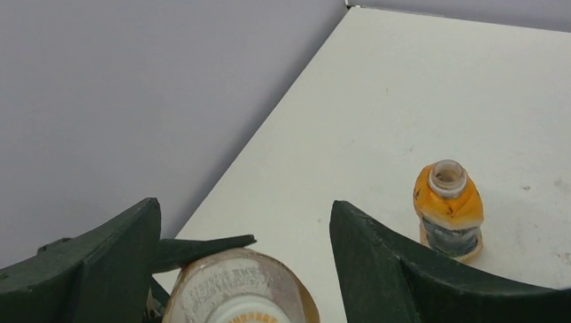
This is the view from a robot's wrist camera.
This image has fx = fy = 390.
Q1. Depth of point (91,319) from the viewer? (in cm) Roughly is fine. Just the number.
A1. 8

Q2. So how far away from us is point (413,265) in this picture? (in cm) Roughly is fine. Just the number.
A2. 8

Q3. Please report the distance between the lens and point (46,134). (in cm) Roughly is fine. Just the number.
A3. 47

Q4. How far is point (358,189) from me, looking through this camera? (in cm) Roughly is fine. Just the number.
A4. 62

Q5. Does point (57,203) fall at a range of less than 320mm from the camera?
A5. Nope

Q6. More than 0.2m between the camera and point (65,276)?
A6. Nope

